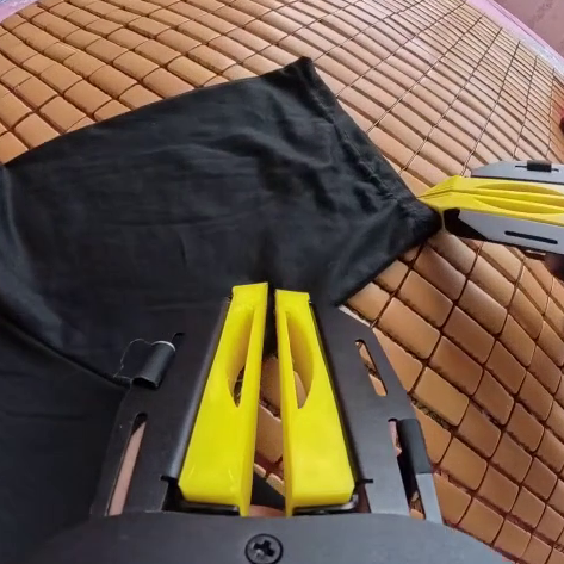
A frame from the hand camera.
Report the depth value at the spot at pixel (185, 199).
It's about 0.188 m away.
Estimate the distance between the camera and the spot at pixel (291, 94).
It's about 0.241 m away.
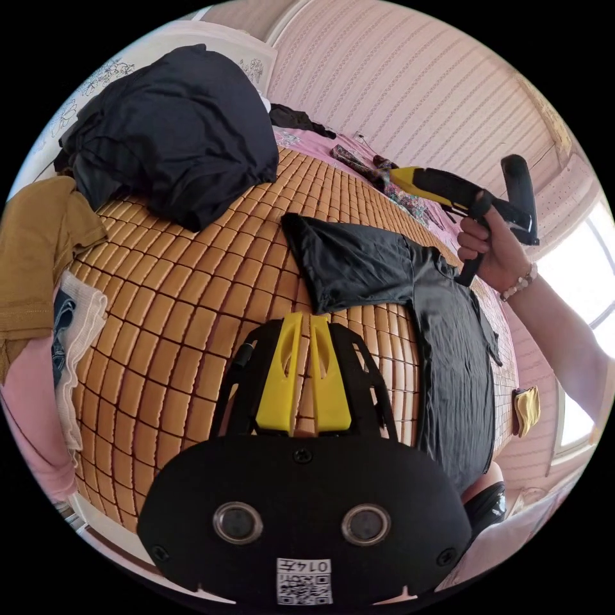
Report the depth value at the spot at pixel (205, 357).
It's about 0.155 m away.
Estimate the distance between the camera and the spot at pixel (277, 285).
It's about 0.221 m away.
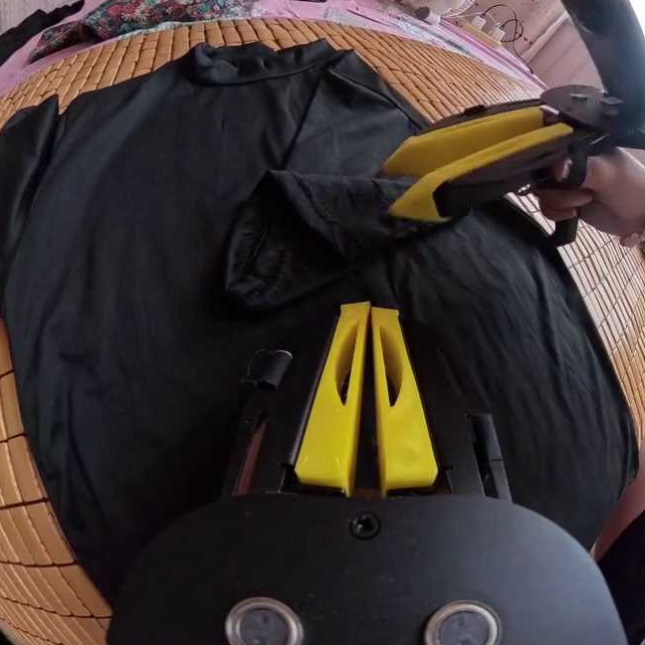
Report the depth value at the spot at pixel (554, 399).
It's about 0.192 m away.
Estimate the distance between the camera and the spot at pixel (213, 182).
It's about 0.195 m away.
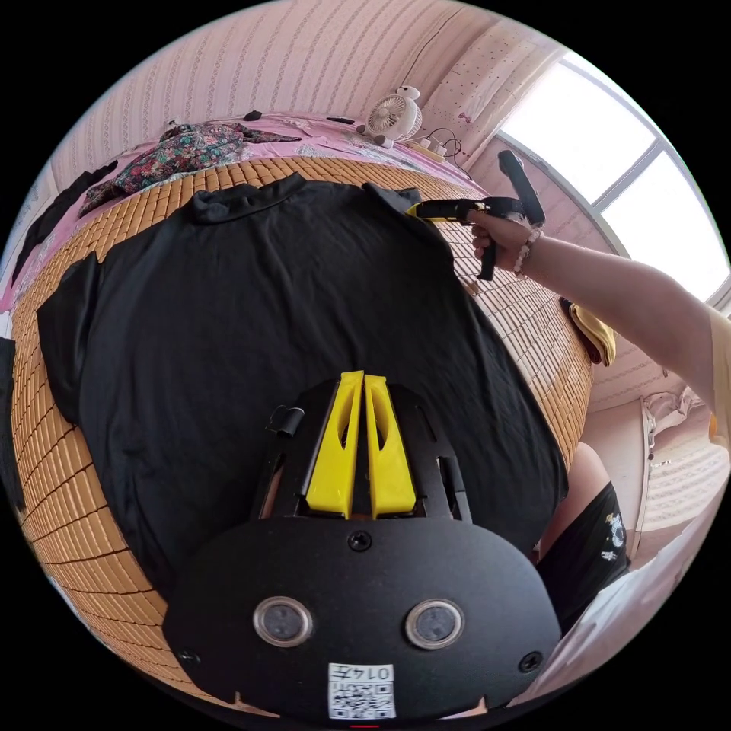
Report the depth value at the spot at pixel (241, 477).
It's about 0.136 m away.
Estimate the distance between the camera and the spot at pixel (557, 400).
It's about 0.321 m away.
